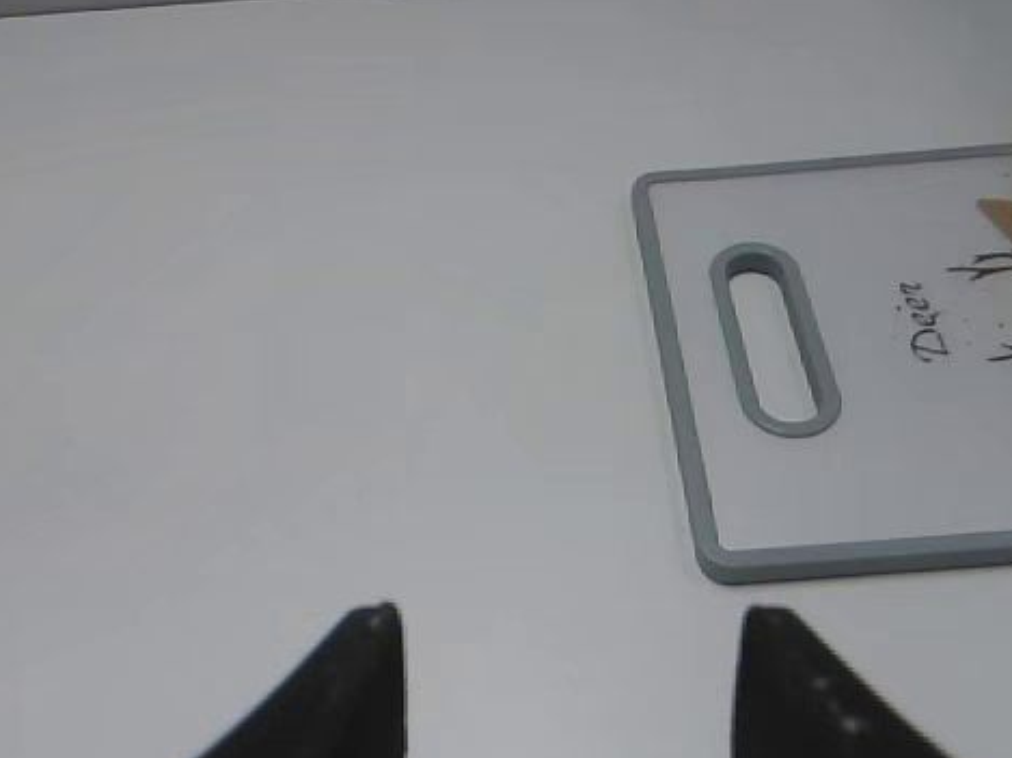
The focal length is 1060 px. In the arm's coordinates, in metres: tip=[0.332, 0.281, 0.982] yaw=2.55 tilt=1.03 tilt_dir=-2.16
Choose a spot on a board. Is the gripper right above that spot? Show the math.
Board: pixel (717, 417)
Spot straight below the gripper: below the image
Offset right in the image ≈ 0.063 m
Offset up in the image ≈ 0.210 m
Image right, in the arm's axes = (cos(yaw), sin(yaw)) = (cos(2.55), sin(2.55)) = (-0.830, 0.558)
Image up, in the arm's axes = (-sin(yaw), cos(yaw)) = (-0.558, -0.830)
Move = offset right × image right + offset up × image up = 0.063 × (-0.830, 0.558) + 0.210 × (-0.558, -0.830) = (-0.169, -0.139) m
Target = tip + move = (0.332, 0.281) + (-0.169, -0.139) = (0.163, 0.142) m
Length of the move = √((-0.169)² + (-0.139)²) = 0.219 m
Lined up (within 0.02 m)? 0.219 ≥ 0.02, so no
